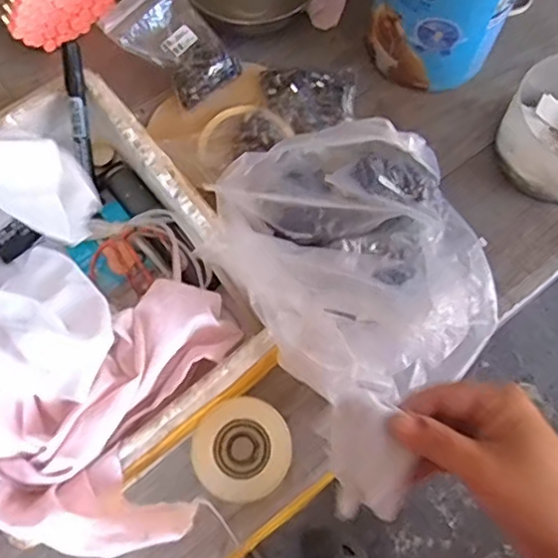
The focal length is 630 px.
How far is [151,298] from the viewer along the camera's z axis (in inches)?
17.53

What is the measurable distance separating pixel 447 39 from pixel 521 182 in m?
0.149

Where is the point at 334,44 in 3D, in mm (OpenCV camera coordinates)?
(58, -246, 639)

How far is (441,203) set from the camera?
22.28 inches

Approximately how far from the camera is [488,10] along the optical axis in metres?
0.512

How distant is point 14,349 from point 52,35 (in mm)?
349

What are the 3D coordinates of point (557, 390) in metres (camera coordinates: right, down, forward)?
(0.588, 0.234, 1.325)

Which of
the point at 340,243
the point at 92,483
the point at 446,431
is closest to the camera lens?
the point at 446,431

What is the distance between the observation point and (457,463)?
1.083 ft

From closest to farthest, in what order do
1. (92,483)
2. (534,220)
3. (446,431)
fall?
(446,431) → (92,483) → (534,220)

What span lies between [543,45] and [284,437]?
49.9 centimetres

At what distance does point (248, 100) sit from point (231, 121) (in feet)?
0.132

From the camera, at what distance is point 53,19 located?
0.593 m

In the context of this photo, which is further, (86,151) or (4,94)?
(4,94)

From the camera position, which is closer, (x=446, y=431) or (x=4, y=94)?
(x=446, y=431)

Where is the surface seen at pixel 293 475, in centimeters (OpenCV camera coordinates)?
(1.2, 15.4, 50.3)

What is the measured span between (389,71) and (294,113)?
0.110 m

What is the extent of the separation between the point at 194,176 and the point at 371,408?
0.304 m

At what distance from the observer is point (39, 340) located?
409 mm

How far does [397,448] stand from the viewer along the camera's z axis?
0.347 m

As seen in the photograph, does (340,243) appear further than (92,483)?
Yes

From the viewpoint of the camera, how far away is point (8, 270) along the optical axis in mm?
523

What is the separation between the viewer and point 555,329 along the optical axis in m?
1.353
